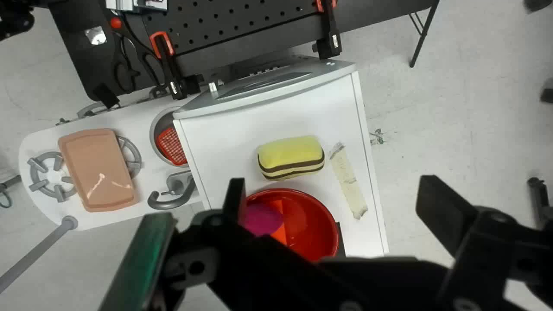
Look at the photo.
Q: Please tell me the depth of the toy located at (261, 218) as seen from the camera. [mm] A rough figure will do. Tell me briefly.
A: The toy located at (261, 218) sits about 408 millimetres away.
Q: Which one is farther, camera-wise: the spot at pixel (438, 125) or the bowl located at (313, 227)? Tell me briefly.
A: The more distant is the spot at pixel (438, 125).
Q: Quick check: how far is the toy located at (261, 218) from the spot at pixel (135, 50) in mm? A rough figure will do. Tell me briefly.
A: Just about 348 millimetres.
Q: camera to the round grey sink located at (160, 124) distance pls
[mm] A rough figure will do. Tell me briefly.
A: Roughly 824 millimetres.
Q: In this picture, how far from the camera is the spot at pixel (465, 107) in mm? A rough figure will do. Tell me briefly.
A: Maybe 1244 millimetres.
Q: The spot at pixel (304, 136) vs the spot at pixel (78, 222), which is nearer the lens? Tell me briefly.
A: That's the spot at pixel (304, 136).
